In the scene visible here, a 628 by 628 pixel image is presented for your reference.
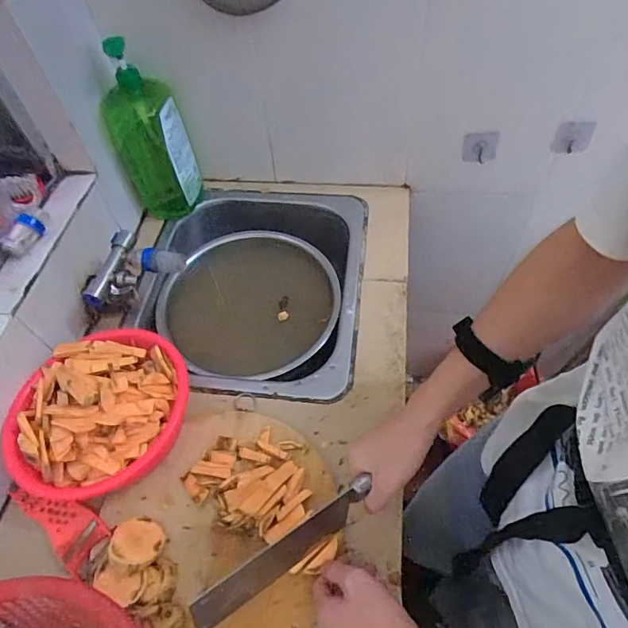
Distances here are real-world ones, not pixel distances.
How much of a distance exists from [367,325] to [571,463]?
364mm

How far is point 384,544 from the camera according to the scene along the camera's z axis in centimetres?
53.2

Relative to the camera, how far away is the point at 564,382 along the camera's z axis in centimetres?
48.7

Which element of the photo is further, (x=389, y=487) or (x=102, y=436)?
(x=102, y=436)

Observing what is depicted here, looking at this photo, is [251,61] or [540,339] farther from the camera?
[251,61]

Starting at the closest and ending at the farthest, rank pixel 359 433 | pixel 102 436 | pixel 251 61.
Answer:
1. pixel 102 436
2. pixel 359 433
3. pixel 251 61

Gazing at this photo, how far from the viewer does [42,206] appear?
2.112ft

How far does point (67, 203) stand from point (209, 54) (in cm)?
29.8

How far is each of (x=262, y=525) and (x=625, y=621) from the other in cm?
34.8

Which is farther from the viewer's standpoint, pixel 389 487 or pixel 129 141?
pixel 129 141

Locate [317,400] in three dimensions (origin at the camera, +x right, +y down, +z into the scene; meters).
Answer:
(0.005, 0.123, 0.654)

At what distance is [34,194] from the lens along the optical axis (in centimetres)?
63.8

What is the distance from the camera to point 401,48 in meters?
0.679

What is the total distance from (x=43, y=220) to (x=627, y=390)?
2.261 ft

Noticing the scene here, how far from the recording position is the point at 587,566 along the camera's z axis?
0.370 meters

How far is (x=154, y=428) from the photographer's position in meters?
0.546

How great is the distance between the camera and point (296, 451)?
1.939 ft

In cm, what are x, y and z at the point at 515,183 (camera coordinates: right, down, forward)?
(37.5, -24.4, 85.5)

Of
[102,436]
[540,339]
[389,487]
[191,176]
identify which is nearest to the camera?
[540,339]

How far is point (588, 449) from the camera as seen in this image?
346 mm

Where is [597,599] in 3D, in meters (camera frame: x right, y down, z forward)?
(0.223, 0.225, 0.361)

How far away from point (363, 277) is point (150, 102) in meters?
0.430

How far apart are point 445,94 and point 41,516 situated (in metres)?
0.839
